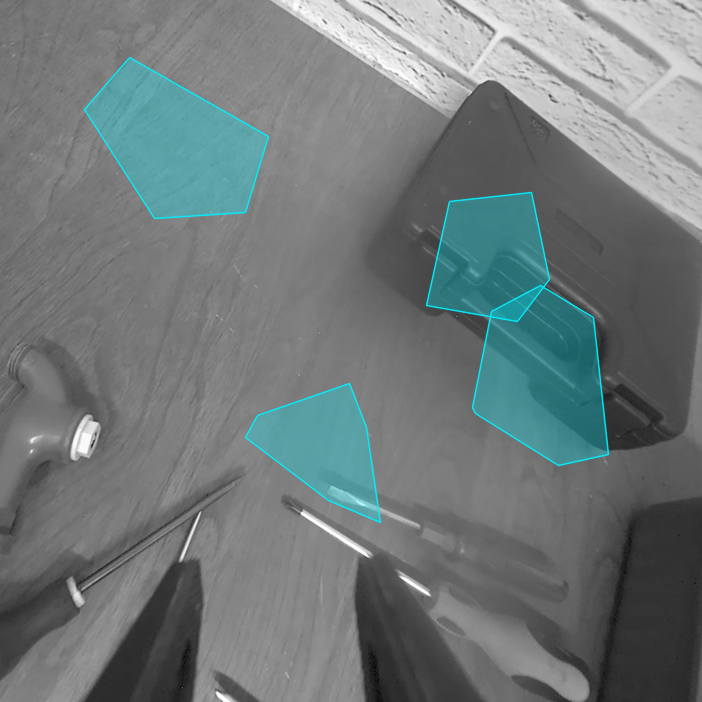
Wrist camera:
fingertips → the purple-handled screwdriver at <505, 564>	10.3 inches.
